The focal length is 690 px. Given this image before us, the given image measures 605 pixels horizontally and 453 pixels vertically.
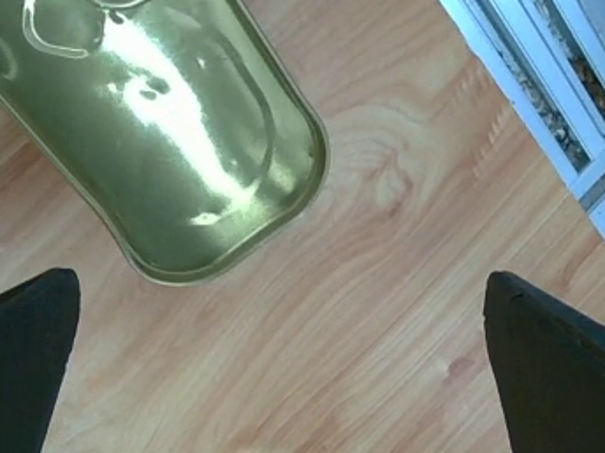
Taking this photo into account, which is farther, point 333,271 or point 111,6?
point 333,271

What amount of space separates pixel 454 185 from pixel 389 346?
0.07 m

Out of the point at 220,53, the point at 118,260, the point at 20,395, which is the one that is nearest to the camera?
the point at 20,395

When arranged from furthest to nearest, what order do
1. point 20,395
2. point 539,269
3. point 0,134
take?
point 539,269 > point 0,134 > point 20,395

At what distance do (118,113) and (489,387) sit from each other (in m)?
0.20

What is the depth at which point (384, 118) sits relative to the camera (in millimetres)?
224

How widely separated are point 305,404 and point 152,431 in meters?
0.06

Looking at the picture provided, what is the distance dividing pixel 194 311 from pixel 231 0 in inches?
4.29

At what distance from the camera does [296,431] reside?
0.25m

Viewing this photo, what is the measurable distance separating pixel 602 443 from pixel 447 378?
0.597ft

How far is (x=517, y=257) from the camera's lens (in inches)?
10.38

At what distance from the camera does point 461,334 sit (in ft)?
0.88

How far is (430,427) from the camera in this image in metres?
0.28

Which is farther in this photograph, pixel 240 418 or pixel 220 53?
pixel 240 418

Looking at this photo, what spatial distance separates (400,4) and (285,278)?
0.10 m

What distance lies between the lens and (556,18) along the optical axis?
0.26 meters

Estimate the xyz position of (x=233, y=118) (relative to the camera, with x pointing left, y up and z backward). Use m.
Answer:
(0.016, 0.025, -0.155)

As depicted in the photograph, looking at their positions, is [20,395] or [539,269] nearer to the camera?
[20,395]

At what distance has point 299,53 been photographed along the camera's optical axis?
206 millimetres

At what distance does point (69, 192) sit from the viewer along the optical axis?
0.20 metres

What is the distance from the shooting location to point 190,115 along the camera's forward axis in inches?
5.96

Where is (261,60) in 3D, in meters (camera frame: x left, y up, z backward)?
(0.009, 0.038, -0.155)

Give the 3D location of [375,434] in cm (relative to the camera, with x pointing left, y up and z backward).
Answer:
(-2.8, -8.1, -26.8)
